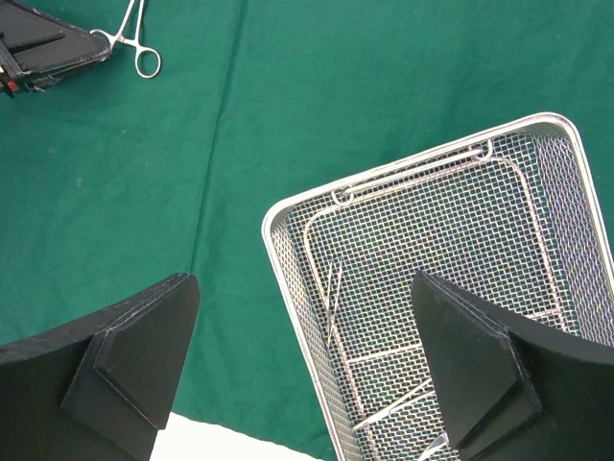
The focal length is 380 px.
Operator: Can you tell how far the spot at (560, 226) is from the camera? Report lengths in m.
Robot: 0.326 metres
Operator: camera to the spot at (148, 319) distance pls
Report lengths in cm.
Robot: 10.4 centimetres
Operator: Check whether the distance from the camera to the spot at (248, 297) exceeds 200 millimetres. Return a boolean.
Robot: true
